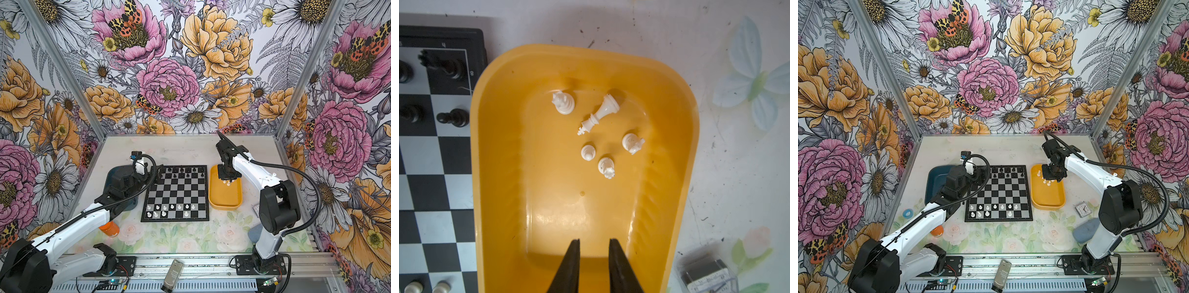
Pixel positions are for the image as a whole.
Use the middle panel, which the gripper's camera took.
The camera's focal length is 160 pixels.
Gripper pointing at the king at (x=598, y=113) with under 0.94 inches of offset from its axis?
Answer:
no
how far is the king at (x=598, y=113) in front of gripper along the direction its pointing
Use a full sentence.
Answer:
The along-axis distance from the fingertips to the king at (x=598, y=113) works out to 4 inches.
